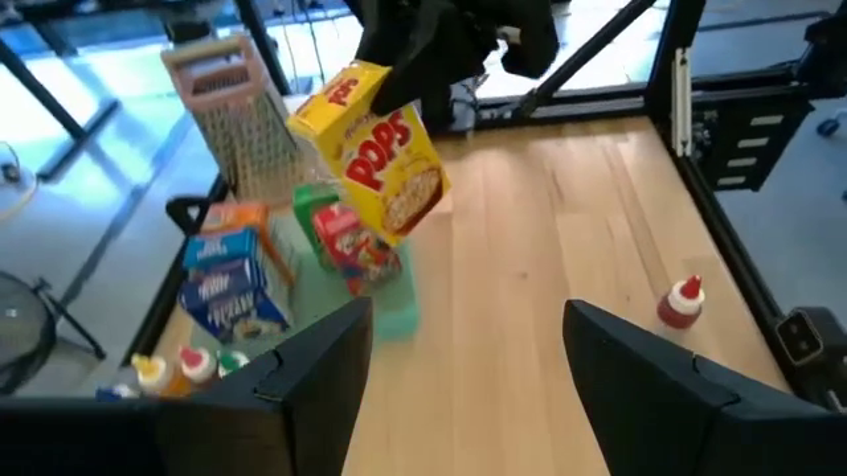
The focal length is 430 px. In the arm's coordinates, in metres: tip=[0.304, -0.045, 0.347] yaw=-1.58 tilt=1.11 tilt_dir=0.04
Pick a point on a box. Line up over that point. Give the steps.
Box: at (230, 298)
Spot straight below the gripper: below the picture
Gap right in the picture ≈ -0.238 m
Gap up in the picture ≈ 0.197 m
Picture right, in the arm's axes = (cos(yaw), sin(yaw)) = (cos(-1.58), sin(-1.58)) = (-0.009, -1.000)
Picture up, in the arm's axes = (-sin(yaw), cos(yaw)) = (1.000, -0.009)
Move = gap right × picture right + gap up × picture up = -0.238 × (-0.009, -1.000) + 0.197 × (1.000, -0.009) = (0.199, 0.236) m
Target = tip + move = (0.304, -0.045) + (0.199, 0.236) = (0.503, 0.191) m
Length of the move = √(0.199² + 0.236²) = 0.309 m
Already lined up (within 0.02 m)? 0.309 ≥ 0.02, so no
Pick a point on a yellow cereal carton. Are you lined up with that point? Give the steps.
Yellow cereal carton: at (375, 150)
Spot straight below the gripper: below the picture
Gap right in the picture ≈ -0.055 m
Gap up in the picture ≈ 0.187 m
Picture right, in the arm's axes = (cos(yaw), sin(yaw)) = (cos(-1.58), sin(-1.58)) = (-0.009, -1.000)
Picture up, in the arm's axes = (-sin(yaw), cos(yaw)) = (1.000, -0.009)
Move = gap right × picture right + gap up × picture up = -0.055 × (-0.009, -1.000) + 0.187 × (1.000, -0.009) = (0.187, 0.053) m
Target = tip + move = (0.304, -0.045) + (0.187, 0.053) = (0.491, 0.008) m
Length of the move = √(0.187² + 0.053²) = 0.194 m
Lined up (within 0.02 m)? 0.194 ≥ 0.02, so no
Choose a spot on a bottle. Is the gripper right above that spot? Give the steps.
Bottle: at (163, 382)
Spot straight below the gripper: below the picture
Gap right in the picture ≈ -0.297 m
Gap up in the picture ≈ 0.123 m
Picture right, in the arm's axes = (cos(yaw), sin(yaw)) = (cos(-1.58), sin(-1.58)) = (-0.009, -1.000)
Picture up, in the arm's axes = (-sin(yaw), cos(yaw)) = (1.000, -0.009)
Move = gap right × picture right + gap up × picture up = -0.297 × (-0.009, -1.000) + 0.123 × (1.000, -0.009) = (0.126, 0.296) m
Target = tip + move = (0.304, -0.045) + (0.126, 0.296) = (0.430, 0.251) m
Length of the move = √(0.126² + 0.296²) = 0.322 m
Lined up (within 0.02 m)? 0.322 ≥ 0.02, so no
